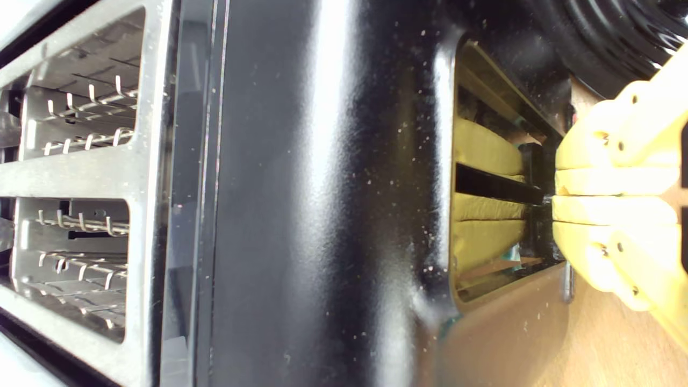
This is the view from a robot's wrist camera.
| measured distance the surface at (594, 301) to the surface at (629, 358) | 3.4 centimeters |
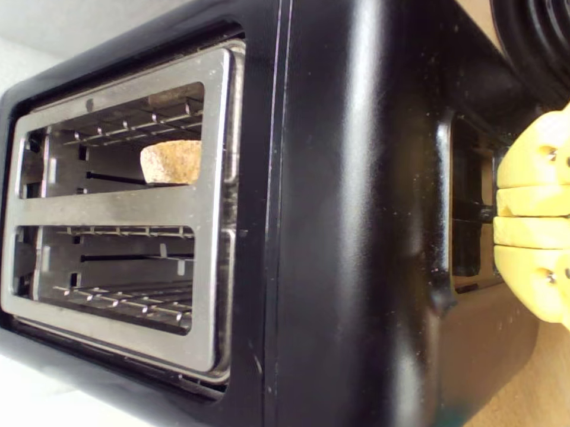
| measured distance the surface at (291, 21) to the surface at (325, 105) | 4.0 centimeters |
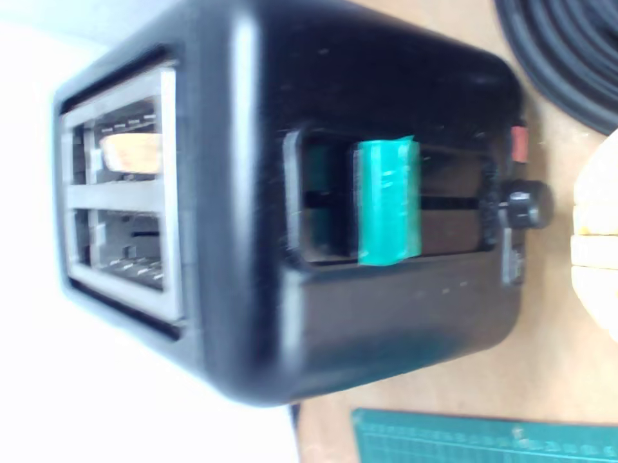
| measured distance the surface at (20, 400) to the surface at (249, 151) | 42.4 centimeters |
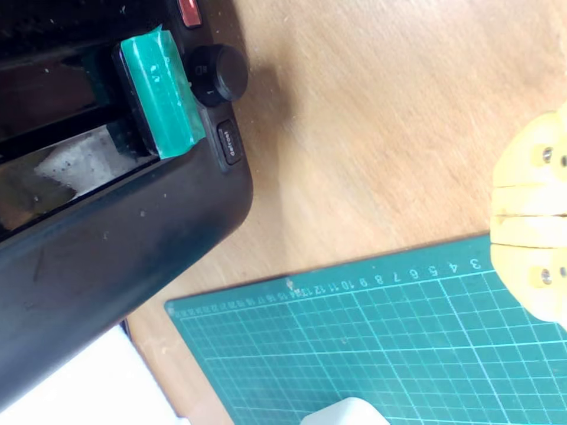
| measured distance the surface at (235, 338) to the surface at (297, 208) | 18.1 centimeters |
